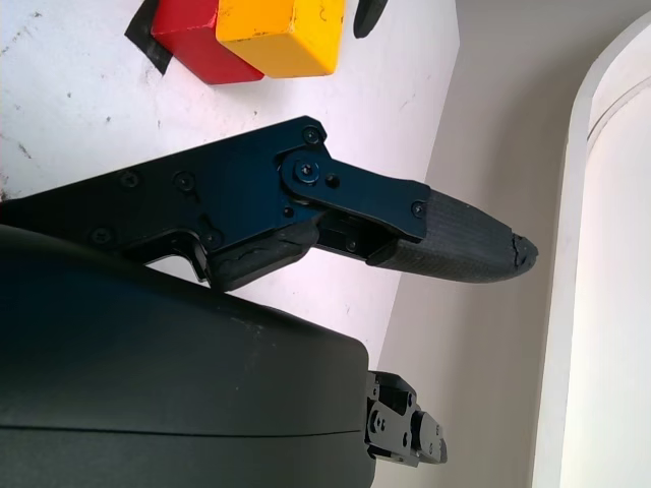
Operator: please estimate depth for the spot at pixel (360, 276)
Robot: about 586 mm
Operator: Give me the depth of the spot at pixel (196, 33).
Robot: about 213 mm
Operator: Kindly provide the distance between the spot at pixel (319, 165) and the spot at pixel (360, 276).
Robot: about 500 mm
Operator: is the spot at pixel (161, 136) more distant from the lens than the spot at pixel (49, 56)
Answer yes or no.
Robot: yes
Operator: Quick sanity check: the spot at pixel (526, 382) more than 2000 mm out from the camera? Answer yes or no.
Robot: no
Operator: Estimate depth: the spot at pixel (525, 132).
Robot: about 1029 mm
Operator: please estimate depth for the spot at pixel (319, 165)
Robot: about 91 mm
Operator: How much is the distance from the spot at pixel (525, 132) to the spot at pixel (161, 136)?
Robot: about 1015 mm
